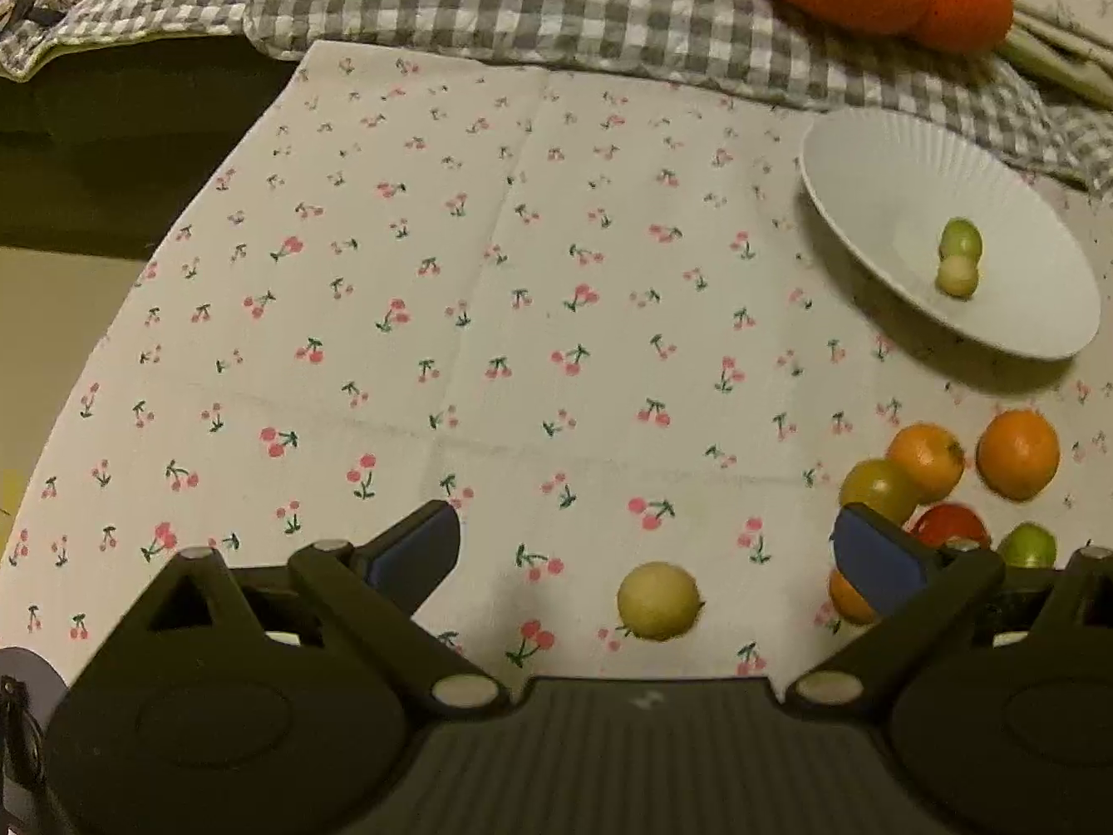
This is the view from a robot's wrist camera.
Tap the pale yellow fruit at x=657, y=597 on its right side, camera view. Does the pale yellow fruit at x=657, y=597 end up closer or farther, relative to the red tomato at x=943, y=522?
Farther.
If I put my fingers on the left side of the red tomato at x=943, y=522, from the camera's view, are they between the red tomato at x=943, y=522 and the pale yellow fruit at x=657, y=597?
Yes.
